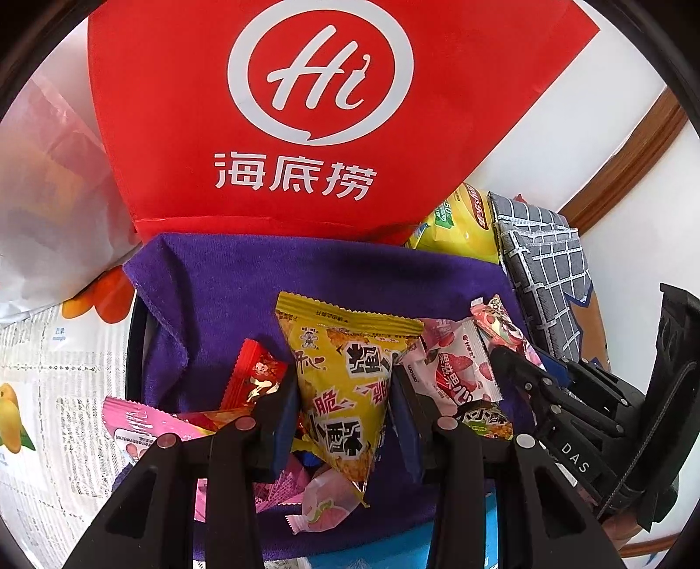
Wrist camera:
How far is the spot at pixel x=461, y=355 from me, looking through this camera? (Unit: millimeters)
177 mm
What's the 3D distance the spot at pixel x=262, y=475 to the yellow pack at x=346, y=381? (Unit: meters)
0.049 m
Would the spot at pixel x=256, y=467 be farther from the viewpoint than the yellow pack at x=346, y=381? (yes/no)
no
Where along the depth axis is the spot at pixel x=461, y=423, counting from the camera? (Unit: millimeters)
74 mm
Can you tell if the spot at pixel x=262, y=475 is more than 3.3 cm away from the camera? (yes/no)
yes
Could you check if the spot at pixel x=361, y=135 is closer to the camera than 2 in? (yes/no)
no
